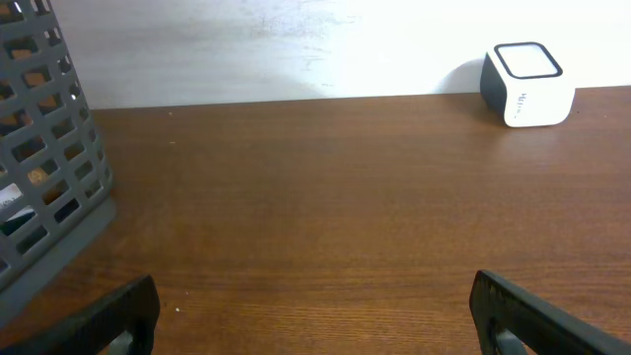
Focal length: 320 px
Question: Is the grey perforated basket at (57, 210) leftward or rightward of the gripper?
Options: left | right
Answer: left

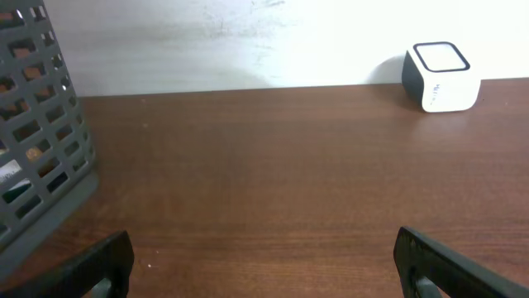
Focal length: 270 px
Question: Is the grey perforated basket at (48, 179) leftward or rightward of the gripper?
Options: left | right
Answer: left

